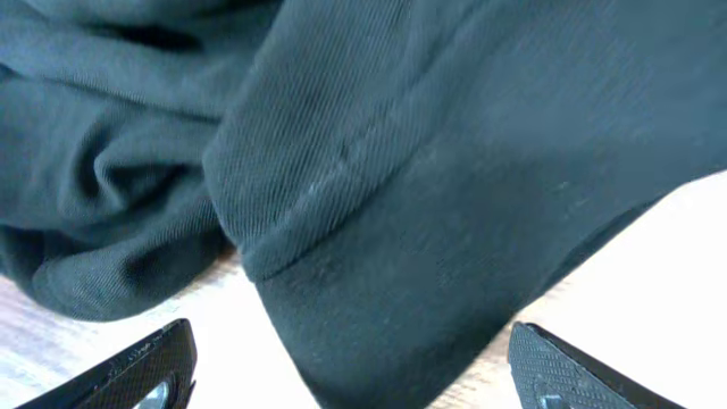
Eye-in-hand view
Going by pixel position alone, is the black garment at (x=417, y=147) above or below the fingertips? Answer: above
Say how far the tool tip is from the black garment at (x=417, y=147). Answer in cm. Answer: 5.5
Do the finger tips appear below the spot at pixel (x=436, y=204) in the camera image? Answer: yes
